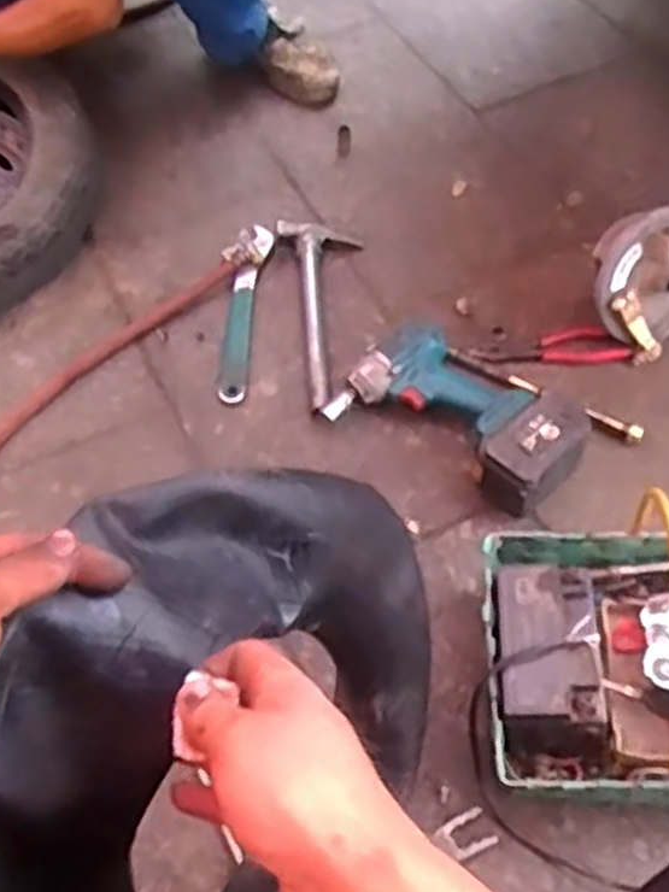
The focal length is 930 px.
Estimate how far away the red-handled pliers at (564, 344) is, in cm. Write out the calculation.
Edges: (473, 354), (635, 354)
Actual size across the view ≈ 19.1 cm
Size in pixels = 635 - 473 = 162 px
Distance from the camera = focal length × actual size / size in pixels = 930 × 19.1 / 162 = 109.6 cm
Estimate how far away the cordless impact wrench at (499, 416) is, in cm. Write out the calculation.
Edges: (357, 362), (570, 475)
Actual size across the view ≈ 26.8 cm
Size in pixels = √((570 - 357)² + (475 - 362)²) = 241 px
Distance from the camera = focal length × actual size / size in pixels = 930 × 26.8 / 241 = 103.4 cm
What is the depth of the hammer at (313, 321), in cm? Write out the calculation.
Edges: (282, 218), (321, 411)
Actual size across the view ≈ 24.6 cm
Size in pixels = √((321 - 282)² + (411 - 218)²) = 197 px
Distance from the camera = focal length × actual size / size in pixels = 930 × 24.6 / 197 = 116.1 cm
